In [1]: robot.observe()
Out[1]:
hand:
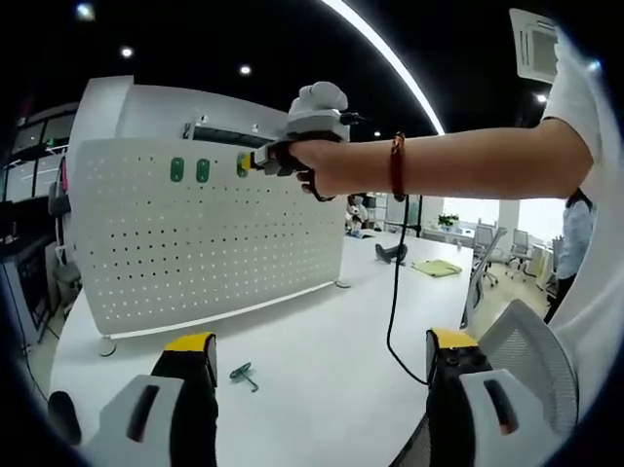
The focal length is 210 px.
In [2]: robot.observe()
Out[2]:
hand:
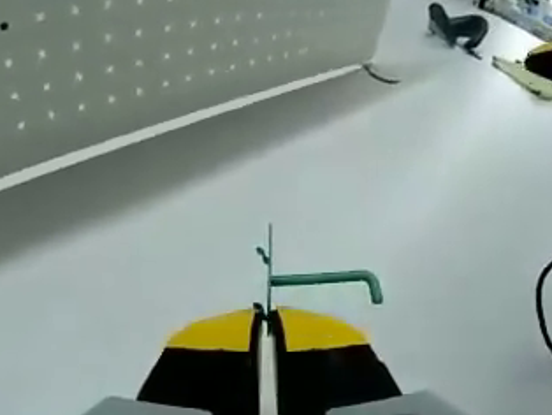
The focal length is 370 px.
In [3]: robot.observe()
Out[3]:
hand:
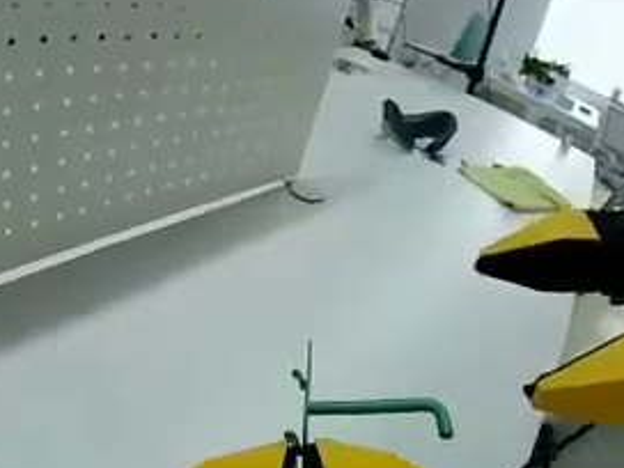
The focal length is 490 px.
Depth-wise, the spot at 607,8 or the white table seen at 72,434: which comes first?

white table seen at 72,434

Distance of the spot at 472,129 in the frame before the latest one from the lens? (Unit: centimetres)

45.3

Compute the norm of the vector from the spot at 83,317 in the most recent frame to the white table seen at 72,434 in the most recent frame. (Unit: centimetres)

11.3

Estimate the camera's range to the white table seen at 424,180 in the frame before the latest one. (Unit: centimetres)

34.9

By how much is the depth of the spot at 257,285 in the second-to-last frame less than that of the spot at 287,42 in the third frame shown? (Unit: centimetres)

27.5

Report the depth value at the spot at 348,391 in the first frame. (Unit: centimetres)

24.3

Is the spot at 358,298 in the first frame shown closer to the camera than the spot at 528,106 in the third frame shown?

yes

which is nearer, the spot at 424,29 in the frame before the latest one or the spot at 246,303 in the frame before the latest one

spot at 246,303 in the frame before the latest one

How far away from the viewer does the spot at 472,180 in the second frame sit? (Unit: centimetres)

36.4

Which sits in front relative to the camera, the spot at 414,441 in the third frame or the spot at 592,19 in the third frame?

spot at 414,441 in the third frame

